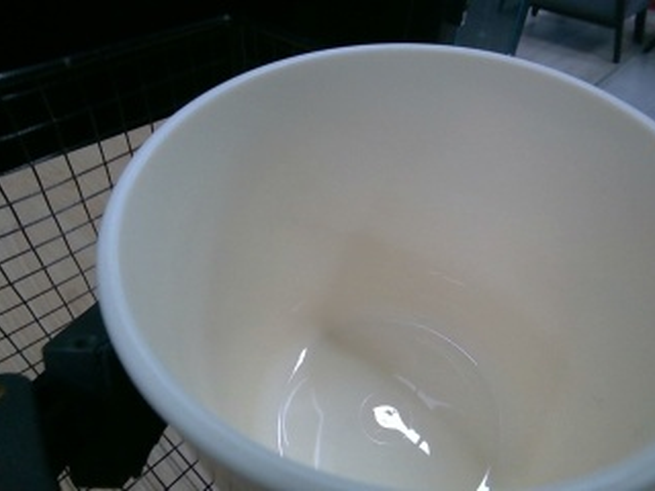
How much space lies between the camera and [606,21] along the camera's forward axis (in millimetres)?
2512

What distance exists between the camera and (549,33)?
2.714 meters

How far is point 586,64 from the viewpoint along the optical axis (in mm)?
2348

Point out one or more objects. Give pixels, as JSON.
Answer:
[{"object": "cup", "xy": [432, 275]}]

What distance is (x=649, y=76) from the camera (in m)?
2.236
